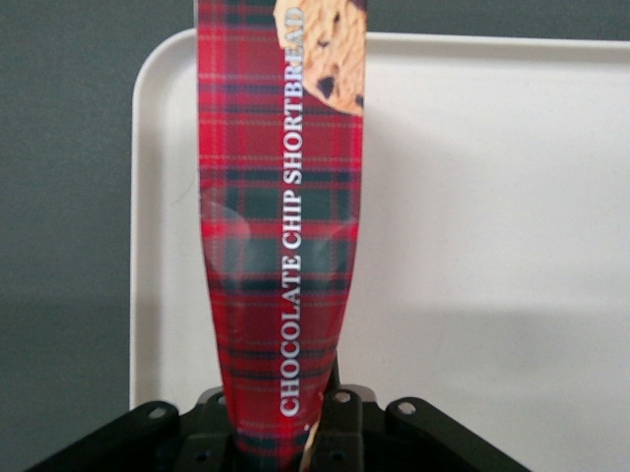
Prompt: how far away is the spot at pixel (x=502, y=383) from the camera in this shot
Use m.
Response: About 0.191 metres from the camera.

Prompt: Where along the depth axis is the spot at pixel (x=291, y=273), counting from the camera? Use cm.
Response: The camera is 7.6 centimetres from the spot at pixel (x=291, y=273).

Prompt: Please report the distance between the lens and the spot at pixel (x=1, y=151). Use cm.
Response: The depth is 18.7 centimetres.

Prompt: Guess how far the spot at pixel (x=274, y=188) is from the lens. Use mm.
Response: About 74 millimetres.

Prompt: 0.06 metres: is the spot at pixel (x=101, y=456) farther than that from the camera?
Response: yep

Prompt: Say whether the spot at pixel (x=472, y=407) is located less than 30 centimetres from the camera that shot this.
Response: yep

